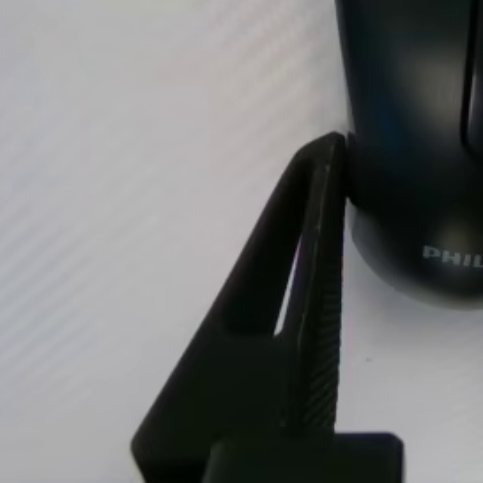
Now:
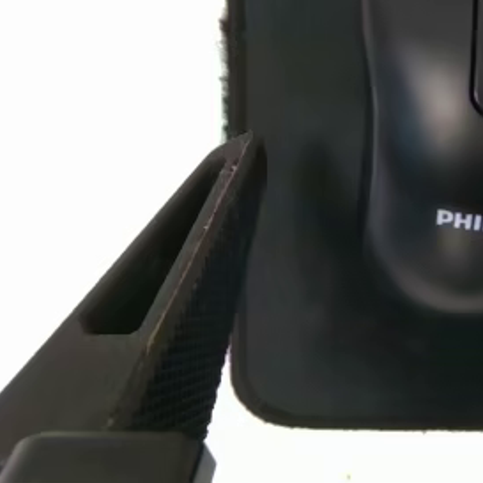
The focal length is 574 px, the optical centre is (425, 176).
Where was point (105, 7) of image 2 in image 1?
out of view
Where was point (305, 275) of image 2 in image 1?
out of view
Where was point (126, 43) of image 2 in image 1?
out of view
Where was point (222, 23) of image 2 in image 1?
out of view
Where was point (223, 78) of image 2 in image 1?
out of view
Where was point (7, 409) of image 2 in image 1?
on the gripper
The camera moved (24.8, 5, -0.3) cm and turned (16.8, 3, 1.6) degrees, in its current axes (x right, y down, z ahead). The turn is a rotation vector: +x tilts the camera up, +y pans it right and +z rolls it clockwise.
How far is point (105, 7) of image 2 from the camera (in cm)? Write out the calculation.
In image 1: out of view, so can't triangulate
Estimated depth ≈ 13.8 cm
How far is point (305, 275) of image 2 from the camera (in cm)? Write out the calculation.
In image 1: out of view, so can't triangulate
Estimated depth ≈ 15.6 cm
